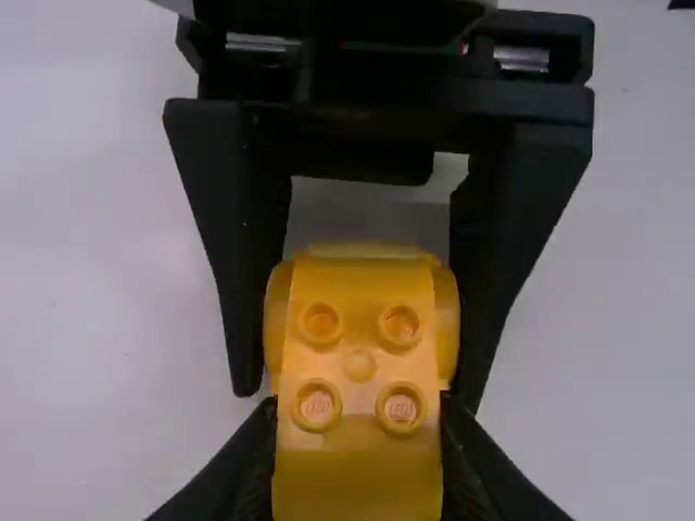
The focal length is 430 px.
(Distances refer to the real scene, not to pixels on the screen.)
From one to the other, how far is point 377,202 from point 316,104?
80mm

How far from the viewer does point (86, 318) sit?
0.482ft

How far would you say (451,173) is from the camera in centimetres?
17.7

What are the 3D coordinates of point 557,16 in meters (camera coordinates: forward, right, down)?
(0.096, 0.046, -0.057)

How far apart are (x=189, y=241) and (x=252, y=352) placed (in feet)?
0.22

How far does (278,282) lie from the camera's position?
10.5cm

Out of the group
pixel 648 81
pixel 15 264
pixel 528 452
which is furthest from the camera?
pixel 648 81

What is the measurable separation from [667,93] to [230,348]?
22.7 centimetres

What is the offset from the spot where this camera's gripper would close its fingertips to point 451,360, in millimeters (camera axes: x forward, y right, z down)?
(8, 22, -11)

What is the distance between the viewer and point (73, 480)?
0.12m

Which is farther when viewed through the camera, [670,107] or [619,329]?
[670,107]

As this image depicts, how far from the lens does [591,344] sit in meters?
0.15

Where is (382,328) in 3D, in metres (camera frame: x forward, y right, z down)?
(0.089, 0.005, 0.013)

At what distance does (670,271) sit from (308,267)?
14.2 centimetres

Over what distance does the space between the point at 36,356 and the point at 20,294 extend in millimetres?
26

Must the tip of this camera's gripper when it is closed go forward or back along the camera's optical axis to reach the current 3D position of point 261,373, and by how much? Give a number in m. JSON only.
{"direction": "forward", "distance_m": 0.029}

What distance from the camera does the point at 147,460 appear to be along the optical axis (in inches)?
5.01

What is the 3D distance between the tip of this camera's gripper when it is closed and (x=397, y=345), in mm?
21

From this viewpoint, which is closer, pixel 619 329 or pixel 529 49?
pixel 529 49

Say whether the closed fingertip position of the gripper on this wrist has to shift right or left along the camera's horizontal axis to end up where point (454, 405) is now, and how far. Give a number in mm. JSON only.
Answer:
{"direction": "right", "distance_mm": 19}

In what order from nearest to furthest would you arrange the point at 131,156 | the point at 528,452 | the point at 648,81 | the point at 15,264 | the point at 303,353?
1. the point at 303,353
2. the point at 528,452
3. the point at 15,264
4. the point at 131,156
5. the point at 648,81

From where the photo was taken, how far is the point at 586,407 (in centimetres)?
13.6

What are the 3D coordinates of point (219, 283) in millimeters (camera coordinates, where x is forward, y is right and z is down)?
(106, -34, 5)

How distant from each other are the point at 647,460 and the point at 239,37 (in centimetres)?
16.5

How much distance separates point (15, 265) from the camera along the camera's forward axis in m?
0.16

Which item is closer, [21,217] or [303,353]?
[303,353]

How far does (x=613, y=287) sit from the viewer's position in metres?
0.15
